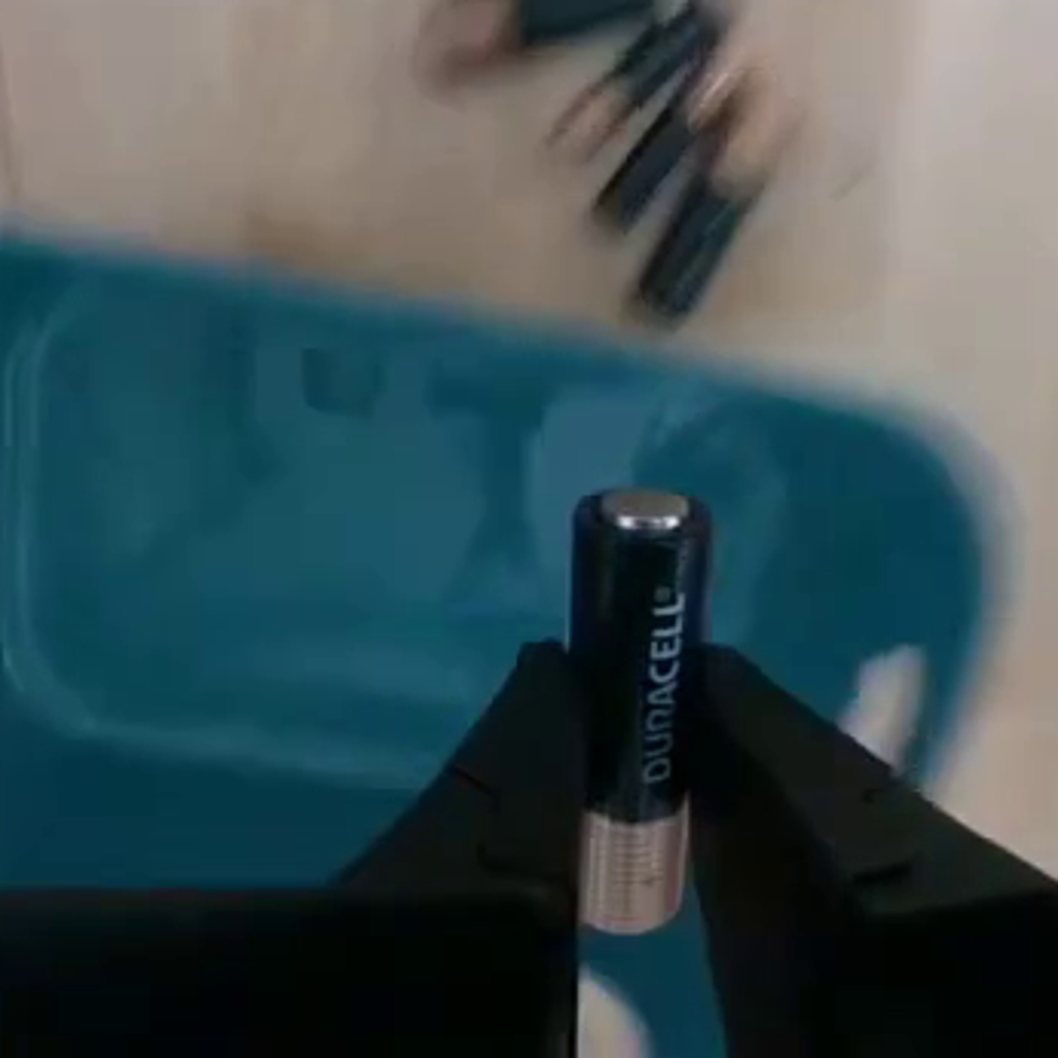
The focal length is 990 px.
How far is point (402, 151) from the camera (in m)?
0.20
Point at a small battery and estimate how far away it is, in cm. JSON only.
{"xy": [640, 582], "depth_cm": 9.0}
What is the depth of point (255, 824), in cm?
23.6
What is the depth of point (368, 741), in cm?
24.9
